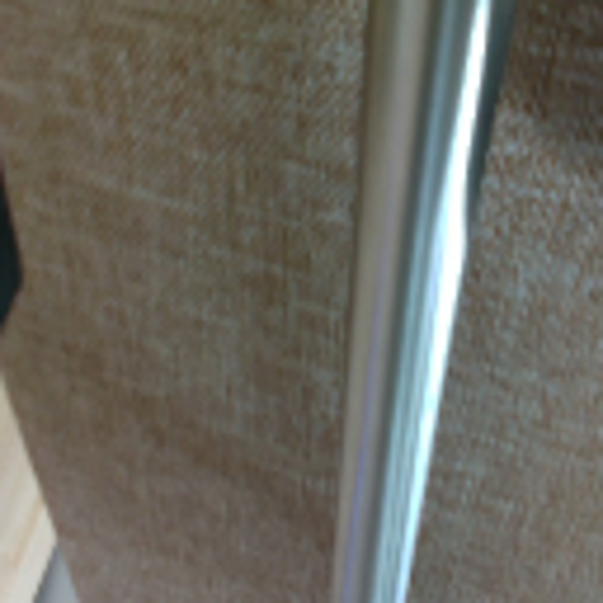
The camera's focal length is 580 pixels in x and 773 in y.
How far away from the viewer does the spot at 54,577 sit? -> 61.3 cm
